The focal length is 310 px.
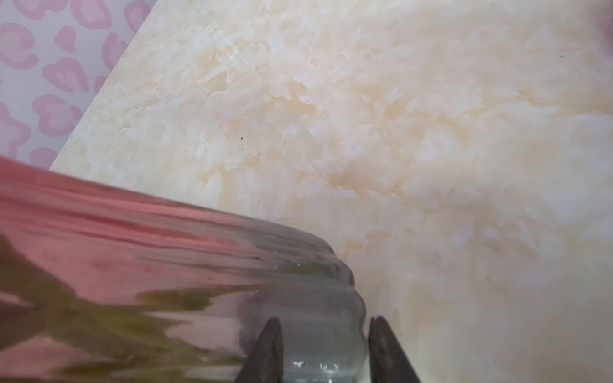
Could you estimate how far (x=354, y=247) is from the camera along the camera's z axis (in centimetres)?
19.7

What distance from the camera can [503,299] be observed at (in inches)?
5.96

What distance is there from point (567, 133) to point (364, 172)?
0.118 metres

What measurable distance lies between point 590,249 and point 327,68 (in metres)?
0.214

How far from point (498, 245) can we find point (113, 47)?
0.663m

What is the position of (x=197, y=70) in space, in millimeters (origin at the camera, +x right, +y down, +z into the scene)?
(-131, -139, 369)

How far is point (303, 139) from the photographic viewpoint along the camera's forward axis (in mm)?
249

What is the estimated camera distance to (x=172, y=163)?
1.052ft

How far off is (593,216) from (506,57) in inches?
4.18

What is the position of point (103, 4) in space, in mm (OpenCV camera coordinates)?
(-354, -308, 529)

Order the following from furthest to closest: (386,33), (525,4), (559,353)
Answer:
1. (386,33)
2. (525,4)
3. (559,353)

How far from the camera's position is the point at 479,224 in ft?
0.549

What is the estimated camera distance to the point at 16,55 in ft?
1.523

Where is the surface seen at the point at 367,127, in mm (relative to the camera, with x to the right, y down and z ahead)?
(46, -45, 224)

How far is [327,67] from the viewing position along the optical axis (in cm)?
26.5

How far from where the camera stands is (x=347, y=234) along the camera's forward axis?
20.3cm

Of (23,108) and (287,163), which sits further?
(23,108)

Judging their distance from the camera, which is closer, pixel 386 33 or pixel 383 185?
pixel 383 185

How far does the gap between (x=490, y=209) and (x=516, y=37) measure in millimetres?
116

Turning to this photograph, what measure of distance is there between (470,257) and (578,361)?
0.055 meters

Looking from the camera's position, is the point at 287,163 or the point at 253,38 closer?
the point at 287,163

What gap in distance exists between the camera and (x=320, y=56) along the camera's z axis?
0.276 meters

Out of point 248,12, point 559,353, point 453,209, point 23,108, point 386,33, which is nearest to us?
point 559,353
